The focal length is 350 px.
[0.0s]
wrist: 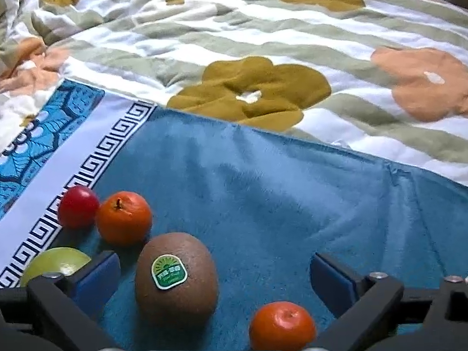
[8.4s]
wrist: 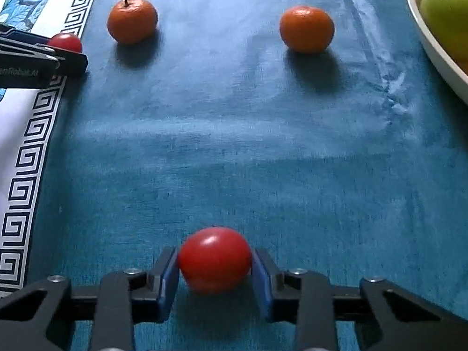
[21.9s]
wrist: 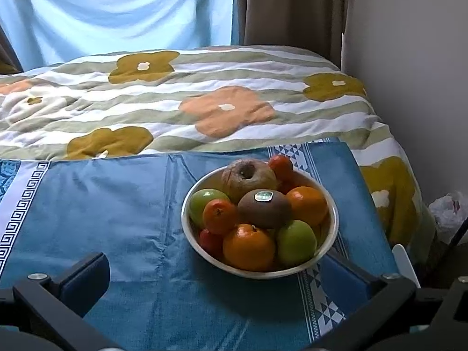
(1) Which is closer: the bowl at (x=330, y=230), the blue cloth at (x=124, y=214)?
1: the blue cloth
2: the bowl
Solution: 2
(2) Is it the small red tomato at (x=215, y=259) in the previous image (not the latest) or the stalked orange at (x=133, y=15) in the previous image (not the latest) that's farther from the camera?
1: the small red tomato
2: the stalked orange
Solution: 2
